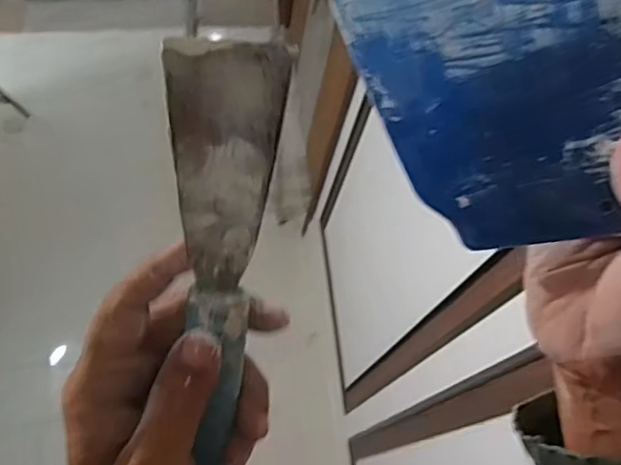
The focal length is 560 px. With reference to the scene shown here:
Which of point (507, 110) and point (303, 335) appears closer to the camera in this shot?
point (507, 110)

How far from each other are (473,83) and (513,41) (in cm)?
2.0

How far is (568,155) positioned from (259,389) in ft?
0.518

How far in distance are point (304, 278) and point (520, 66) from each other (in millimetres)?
2579

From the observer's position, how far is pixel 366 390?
2.383m

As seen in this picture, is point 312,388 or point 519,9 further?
point 312,388

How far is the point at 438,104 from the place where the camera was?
0.829ft

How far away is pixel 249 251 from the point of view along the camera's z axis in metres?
0.215

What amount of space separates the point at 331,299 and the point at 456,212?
2471 millimetres

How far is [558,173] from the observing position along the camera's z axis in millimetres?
244

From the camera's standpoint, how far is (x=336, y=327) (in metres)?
2.662

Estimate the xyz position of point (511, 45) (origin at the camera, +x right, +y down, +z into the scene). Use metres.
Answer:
(0.076, -0.073, 0.235)

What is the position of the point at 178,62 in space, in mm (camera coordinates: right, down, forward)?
(-45, -57, 186)

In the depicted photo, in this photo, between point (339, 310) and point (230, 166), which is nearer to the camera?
point (230, 166)

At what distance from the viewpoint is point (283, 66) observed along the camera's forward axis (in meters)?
0.193

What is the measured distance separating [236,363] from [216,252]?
50mm

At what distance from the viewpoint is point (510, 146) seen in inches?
9.74

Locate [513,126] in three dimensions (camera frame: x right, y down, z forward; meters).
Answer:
(0.080, -0.043, 0.244)

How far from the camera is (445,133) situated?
25.6 centimetres

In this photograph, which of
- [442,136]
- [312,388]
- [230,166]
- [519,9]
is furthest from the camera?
[312,388]

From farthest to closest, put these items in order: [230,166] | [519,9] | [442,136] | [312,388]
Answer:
[312,388] → [442,136] → [519,9] → [230,166]

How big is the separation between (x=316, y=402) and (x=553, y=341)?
8.094ft

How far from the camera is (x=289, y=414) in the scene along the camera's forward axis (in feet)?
8.599
